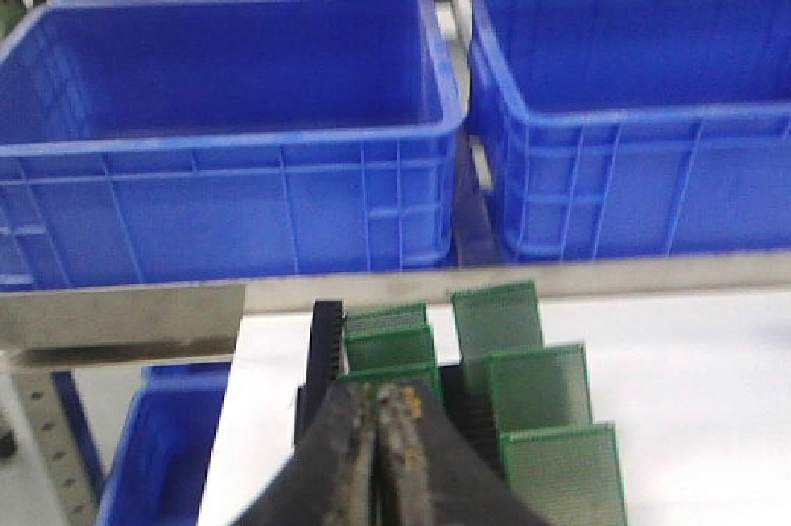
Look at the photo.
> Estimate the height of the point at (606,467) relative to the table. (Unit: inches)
3.2 in
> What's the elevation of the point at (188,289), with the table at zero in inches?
1.1 in
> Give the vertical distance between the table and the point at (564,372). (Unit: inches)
3.4 in
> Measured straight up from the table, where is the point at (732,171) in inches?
4.4 in
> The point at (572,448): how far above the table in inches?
3.6 in
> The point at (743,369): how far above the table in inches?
0.0 in
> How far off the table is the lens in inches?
15.4 in
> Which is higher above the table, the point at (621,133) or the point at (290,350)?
the point at (621,133)
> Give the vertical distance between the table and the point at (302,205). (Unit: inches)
4.2 in
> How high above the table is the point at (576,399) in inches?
2.7 in
